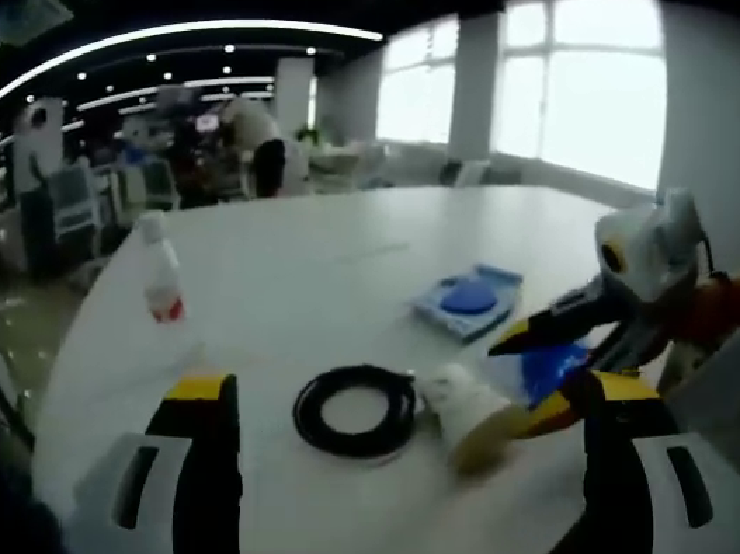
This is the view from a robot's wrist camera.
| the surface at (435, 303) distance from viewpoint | 436 mm |
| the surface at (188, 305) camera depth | 418 mm |
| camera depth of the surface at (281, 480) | 198 mm |
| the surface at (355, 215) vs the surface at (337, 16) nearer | the surface at (355, 215) |
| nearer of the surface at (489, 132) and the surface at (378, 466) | the surface at (378, 466) |
